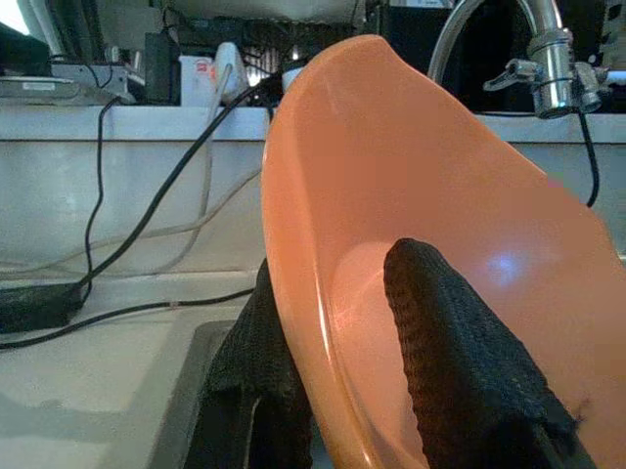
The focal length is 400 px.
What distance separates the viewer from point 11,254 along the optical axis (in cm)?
45.8

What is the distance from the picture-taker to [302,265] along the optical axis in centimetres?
6.6

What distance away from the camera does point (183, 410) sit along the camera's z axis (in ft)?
1.02

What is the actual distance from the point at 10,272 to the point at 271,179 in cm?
50.7

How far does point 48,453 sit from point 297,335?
0.30 metres

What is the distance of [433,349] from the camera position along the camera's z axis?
0.07 meters

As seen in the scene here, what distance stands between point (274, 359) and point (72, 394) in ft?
1.15

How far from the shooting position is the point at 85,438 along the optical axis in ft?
0.93

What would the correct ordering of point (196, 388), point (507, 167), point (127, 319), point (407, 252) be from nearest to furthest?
point (407, 252)
point (507, 167)
point (196, 388)
point (127, 319)

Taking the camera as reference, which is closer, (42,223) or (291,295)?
(291,295)

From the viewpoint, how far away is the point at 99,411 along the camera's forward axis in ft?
1.01

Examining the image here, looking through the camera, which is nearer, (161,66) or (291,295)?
(291,295)

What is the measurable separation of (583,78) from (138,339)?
0.44m

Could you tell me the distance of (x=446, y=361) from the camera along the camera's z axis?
0.06 metres

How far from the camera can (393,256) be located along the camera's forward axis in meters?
0.10

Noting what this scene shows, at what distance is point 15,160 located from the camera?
1.417ft

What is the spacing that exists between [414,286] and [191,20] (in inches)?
20.25

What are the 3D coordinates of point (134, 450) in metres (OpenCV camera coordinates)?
(-0.126, 0.149, 0.272)

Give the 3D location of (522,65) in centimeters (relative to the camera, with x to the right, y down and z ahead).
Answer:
(13.3, -10.9, 25.2)

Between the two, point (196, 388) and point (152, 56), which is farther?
point (152, 56)

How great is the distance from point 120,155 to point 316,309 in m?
0.45

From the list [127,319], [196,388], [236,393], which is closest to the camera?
[236,393]

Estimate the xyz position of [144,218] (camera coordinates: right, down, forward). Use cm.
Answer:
(-17.1, -1.7, 39.3)
